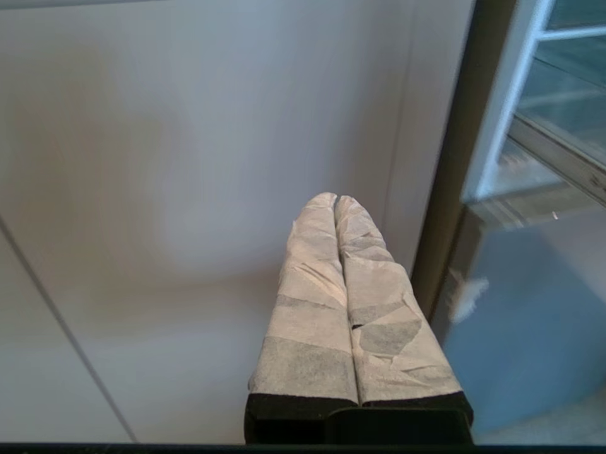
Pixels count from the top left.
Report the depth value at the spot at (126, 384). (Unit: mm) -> 654 mm.
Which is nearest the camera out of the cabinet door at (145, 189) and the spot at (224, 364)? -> The cabinet door at (145, 189).
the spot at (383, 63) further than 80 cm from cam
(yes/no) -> No.
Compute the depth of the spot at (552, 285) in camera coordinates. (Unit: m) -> 0.681 m.
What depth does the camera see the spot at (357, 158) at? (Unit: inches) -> 19.8 in.
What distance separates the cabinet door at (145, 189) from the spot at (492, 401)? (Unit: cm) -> 90.9 cm.
